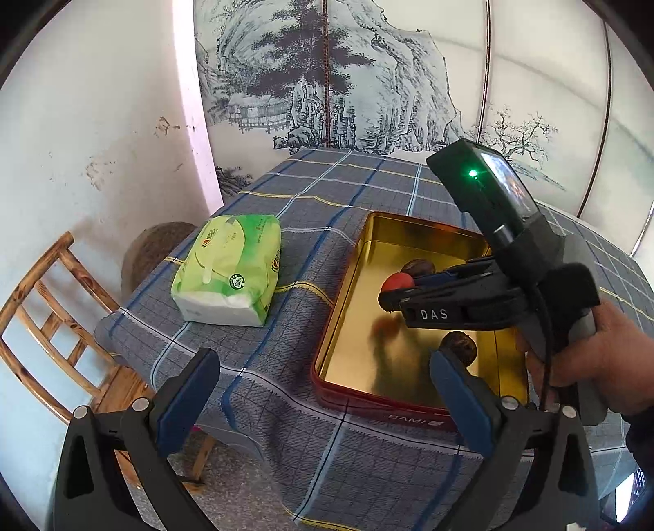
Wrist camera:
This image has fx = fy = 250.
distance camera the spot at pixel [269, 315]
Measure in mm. About 256 mm
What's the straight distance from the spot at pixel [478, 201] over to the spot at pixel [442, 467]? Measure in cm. About 20 cm
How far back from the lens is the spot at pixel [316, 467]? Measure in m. About 0.15 m
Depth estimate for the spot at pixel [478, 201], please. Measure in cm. About 11 cm
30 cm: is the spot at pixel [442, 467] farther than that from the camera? No
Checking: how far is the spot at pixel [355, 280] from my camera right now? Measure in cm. About 29 cm
